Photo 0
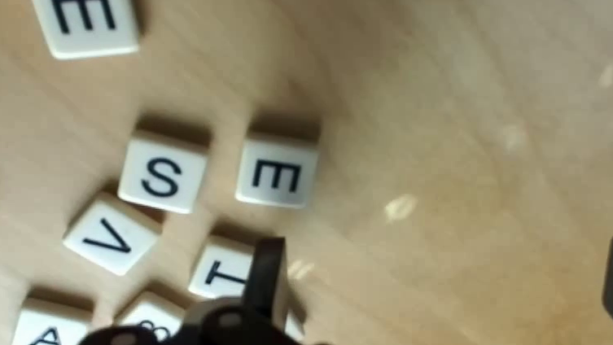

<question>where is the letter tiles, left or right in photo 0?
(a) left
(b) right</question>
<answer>(a) left</answer>
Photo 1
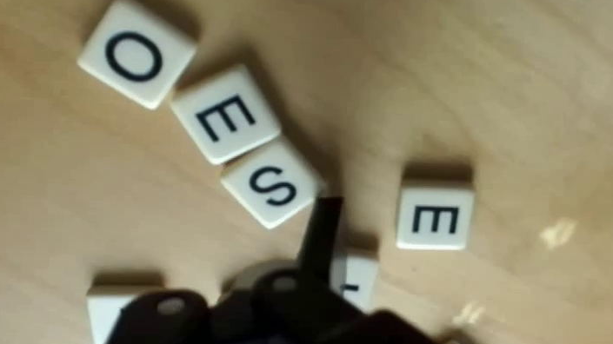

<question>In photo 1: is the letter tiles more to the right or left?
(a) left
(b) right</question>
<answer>(b) right</answer>
